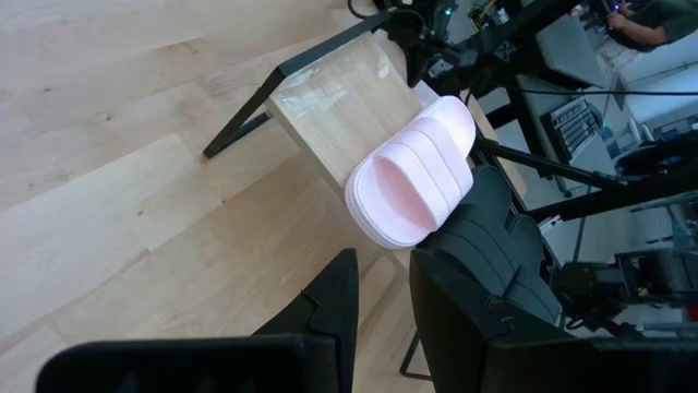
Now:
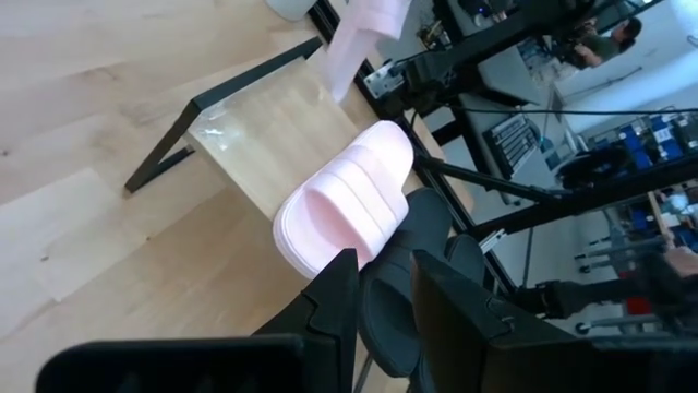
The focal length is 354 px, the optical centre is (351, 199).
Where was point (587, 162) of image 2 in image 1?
[652, 153]
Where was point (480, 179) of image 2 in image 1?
[537, 162]
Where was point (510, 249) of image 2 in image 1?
[560, 239]
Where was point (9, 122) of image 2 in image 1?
[111, 91]
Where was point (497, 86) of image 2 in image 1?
[559, 67]
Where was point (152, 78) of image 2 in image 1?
[225, 52]
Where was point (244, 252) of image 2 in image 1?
[306, 221]
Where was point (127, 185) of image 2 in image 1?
[205, 151]
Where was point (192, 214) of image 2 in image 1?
[260, 182]
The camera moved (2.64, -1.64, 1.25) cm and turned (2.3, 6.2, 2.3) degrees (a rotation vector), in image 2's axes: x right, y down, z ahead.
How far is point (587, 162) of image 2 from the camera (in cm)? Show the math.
In image 1: (652, 153)
Lens distortion: small
With the camera's turn undone = (652, 153) rotated by (-2.3, -6.2, -2.3) degrees = (589, 160)
Parallax in x = 589 - 587 = 2 px, too small to triangulate
Depth by eye: about 300.5 cm
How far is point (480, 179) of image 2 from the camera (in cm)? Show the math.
In image 1: (537, 162)
Lens distortion: small
With the camera's turn undone = (537, 162) rotated by (-2.3, -6.2, -2.3) degrees = (489, 171)
Parallax in x = 489 - 480 = 9 px, too small to triangulate
Depth by eye: about 76.4 cm
